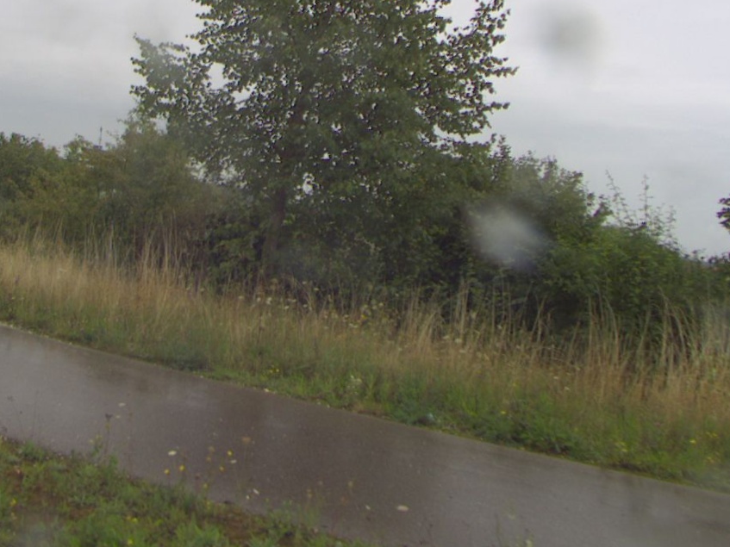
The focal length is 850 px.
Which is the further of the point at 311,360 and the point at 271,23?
the point at 271,23

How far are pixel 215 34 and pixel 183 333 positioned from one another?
14.8 ft

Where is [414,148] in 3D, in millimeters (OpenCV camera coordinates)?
(559, -1431, 10285)

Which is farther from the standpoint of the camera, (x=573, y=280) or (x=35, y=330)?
(x=573, y=280)

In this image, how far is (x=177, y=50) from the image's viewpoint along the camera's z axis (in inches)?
456

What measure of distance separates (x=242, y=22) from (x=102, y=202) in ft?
19.6

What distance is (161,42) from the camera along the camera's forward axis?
1130 centimetres

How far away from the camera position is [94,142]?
15989 millimetres

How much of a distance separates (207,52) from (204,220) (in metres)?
3.81

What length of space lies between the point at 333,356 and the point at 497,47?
4.72 meters

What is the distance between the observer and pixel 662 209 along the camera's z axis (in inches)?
495

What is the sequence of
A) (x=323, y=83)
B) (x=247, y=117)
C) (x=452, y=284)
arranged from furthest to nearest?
(x=452, y=284)
(x=247, y=117)
(x=323, y=83)

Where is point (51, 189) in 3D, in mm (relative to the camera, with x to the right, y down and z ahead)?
(-6158, -1568, 15924)

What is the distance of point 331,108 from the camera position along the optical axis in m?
9.69

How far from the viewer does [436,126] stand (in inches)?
432

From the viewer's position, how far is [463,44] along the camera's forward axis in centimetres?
1119

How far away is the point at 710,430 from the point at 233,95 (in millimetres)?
7128

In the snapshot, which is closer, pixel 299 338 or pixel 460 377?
pixel 460 377

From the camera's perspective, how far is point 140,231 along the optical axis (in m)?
13.9

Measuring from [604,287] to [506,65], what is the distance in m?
3.19

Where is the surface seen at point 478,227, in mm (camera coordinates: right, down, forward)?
(1826, -751, 14889)

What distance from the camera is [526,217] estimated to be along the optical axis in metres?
13.0

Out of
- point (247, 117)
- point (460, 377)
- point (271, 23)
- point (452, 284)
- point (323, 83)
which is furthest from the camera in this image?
point (452, 284)
